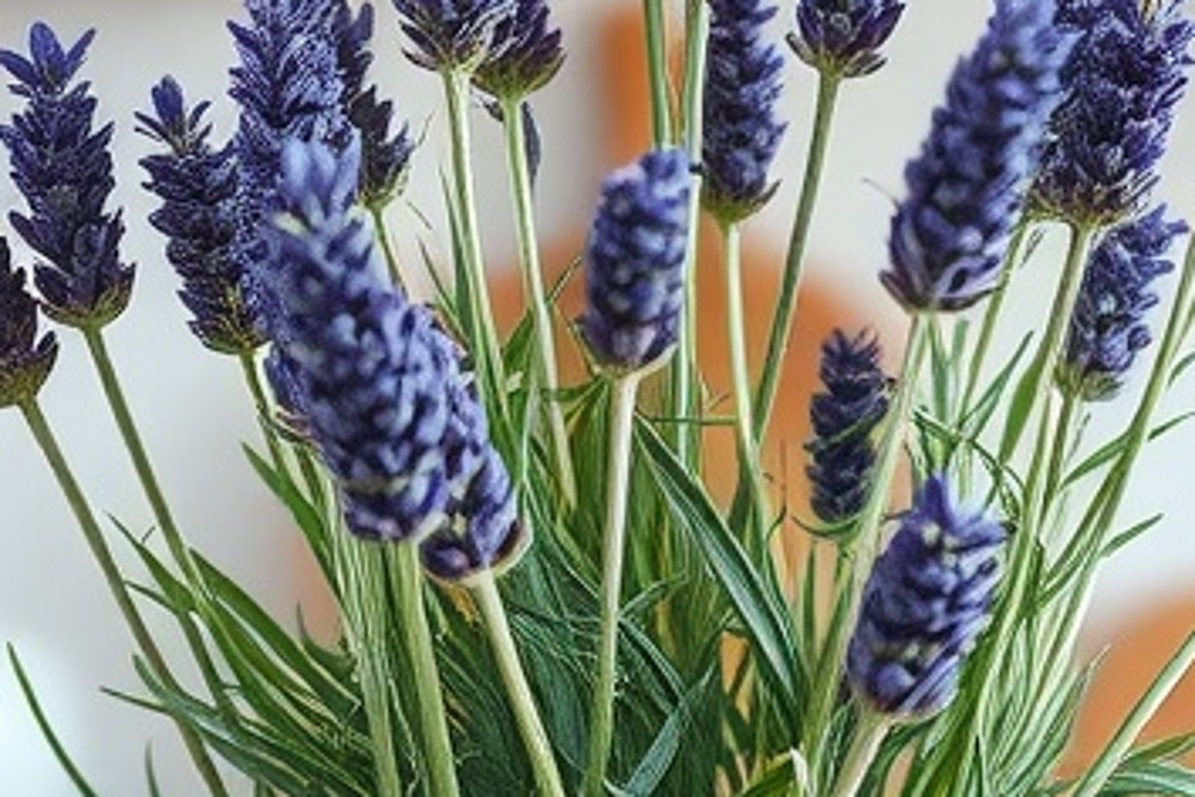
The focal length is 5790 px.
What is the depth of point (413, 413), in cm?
103.9
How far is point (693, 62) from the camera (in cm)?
120.5
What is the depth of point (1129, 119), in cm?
117.7
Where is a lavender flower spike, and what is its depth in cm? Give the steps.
Position in the image: (356, 352)
Edge pixels: (288, 143), (413, 545)
Span in the image = √((413 − 288)² + (545 − 143)²) = 421 px
Real span ≈ 7.5 cm
Depth = focal length × real span / span in the image = 5790 × 7.5 / 421 = 103.1 cm
